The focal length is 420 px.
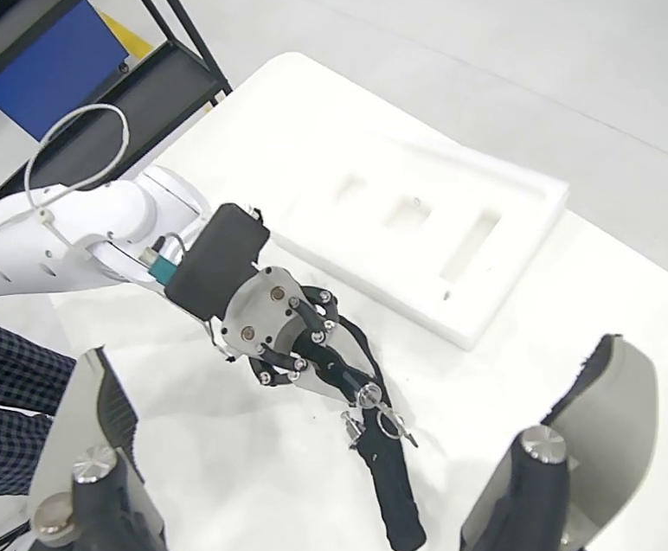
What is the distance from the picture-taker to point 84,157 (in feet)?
3.89

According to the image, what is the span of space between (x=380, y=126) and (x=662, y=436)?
47.9 cm

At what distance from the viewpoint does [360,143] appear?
1.873ft

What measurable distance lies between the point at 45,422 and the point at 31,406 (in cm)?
4.7

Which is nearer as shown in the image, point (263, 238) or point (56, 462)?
point (56, 462)

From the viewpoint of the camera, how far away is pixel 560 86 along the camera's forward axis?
1406 millimetres

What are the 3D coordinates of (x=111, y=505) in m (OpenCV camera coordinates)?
(-0.041, 0.041, 0.069)

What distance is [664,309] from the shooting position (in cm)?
39.2

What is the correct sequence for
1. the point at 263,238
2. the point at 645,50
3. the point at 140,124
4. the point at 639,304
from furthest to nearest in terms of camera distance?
the point at 645,50
the point at 140,124
the point at 639,304
the point at 263,238

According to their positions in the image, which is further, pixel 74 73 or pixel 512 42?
pixel 74 73

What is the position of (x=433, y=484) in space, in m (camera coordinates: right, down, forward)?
(0.096, 0.206, 0.384)

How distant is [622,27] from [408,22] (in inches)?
30.99

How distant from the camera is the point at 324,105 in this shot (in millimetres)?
665

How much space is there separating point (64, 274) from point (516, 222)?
0.45 metres

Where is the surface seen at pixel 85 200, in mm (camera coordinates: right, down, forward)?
(-212, -64, 352)

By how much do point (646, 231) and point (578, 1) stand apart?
1.02 m

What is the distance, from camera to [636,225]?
1.11m

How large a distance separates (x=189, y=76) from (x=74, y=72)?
919 millimetres

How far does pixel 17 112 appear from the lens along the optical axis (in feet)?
5.53

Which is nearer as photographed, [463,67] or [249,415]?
[249,415]

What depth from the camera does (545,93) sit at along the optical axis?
1408mm

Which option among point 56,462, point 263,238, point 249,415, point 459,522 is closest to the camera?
point 56,462

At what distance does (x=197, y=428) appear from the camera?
0.49m
